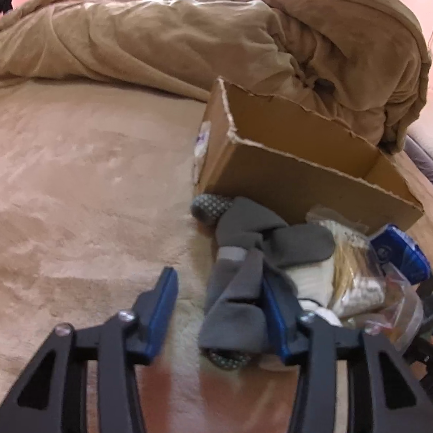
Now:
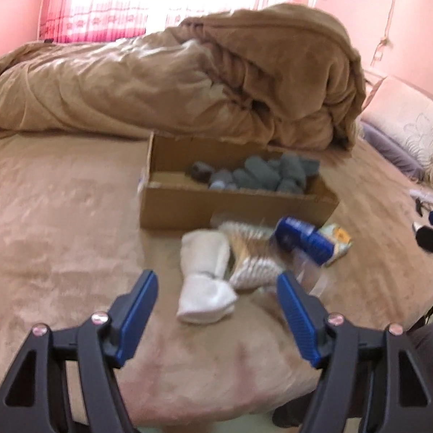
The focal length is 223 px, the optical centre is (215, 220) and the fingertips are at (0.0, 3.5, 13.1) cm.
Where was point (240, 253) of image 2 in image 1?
[342, 267]
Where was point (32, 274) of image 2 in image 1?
[10, 272]
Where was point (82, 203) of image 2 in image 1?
[102, 163]
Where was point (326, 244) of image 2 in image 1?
[425, 263]
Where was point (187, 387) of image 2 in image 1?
out of view
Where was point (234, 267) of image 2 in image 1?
[338, 287]
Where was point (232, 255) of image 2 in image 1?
[335, 270]
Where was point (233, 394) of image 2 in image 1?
out of view
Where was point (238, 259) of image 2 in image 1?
[341, 277]
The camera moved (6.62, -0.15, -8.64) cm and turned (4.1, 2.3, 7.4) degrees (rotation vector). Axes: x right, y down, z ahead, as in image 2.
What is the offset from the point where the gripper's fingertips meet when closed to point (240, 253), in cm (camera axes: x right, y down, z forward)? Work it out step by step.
Match in image 1: (342, 267)
Lens distortion: too large to triangulate
Depth by eye ~ 21.7 cm
Right of the camera = (x - centre x) * depth / focal length = (240 - 215) * 21.7 / 223 = 2.4 cm
Down from the camera = (y - centre y) * depth / focal length = (253 - 220) * 21.7 / 223 = 3.2 cm
Offset = (right, down, depth) - fingertips = (2.4, 3.2, 21.7) - (0.0, 3.5, 13.1) = (2.4, -0.3, 8.6) cm
Would the fingertips close on that exact spot? no
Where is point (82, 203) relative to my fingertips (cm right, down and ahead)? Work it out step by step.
Match in image 1: (102, 163)
Lens distortion: too large to triangulate
Depth by eye ~ 25.3 cm
Right of the camera ~ -17.4 cm
Down from the camera ~ -2.2 cm
Offset = (right, down, depth) - fingertips = (-17.4, -2.2, 25.3) - (0.0, 3.5, 13.1) = (-17.4, -5.7, 12.2) cm
Would the fingertips close on that exact spot? no
